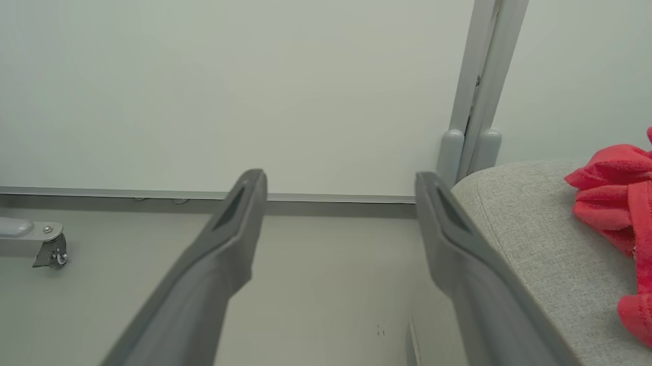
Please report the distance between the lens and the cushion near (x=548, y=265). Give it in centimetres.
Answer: Around 29.9 cm.
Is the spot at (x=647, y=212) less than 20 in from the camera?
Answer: yes
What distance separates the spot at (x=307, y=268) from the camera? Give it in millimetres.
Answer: About 714 mm from the camera.
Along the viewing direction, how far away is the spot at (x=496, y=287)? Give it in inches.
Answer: Approximately 2.9 in.
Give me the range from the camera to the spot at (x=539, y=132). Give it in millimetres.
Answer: The camera is 662 mm from the spot at (x=539, y=132).
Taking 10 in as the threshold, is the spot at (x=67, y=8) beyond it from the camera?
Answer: yes
